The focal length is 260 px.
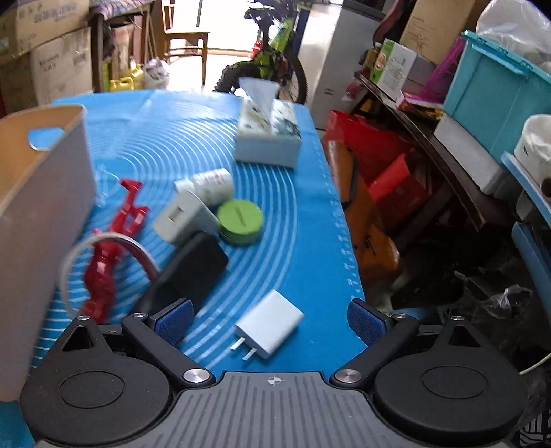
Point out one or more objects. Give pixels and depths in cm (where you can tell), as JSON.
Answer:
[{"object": "grey cable", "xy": [117, 236]}, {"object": "green round lid", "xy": [240, 221], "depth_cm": 26.3}, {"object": "blue mat", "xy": [303, 248], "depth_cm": 28.2}, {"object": "white cylinder", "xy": [214, 184], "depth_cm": 26.6}, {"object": "white box", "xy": [184, 217], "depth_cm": 20.4}]

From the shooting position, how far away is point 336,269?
0.897 feet

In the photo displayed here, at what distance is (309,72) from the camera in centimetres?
135.5

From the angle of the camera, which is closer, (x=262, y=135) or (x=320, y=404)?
(x=320, y=404)

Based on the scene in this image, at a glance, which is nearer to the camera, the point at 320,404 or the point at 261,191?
the point at 320,404

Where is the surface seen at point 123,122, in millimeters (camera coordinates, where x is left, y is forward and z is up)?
(280, 382, 223)

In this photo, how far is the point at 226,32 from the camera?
2.25 m

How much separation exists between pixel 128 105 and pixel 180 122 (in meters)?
0.16

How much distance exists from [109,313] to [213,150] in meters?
0.27

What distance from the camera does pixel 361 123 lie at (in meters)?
0.94

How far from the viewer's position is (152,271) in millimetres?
195

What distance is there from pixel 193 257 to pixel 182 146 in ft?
0.75

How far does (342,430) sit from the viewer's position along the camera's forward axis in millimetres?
40

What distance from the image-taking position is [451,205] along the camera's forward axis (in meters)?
0.55

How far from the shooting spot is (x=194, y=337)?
0.20 metres

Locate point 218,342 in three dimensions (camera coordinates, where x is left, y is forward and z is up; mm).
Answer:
(47, 202, -84)

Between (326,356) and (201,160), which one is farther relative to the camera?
(201,160)

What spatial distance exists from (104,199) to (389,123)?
3.784ft
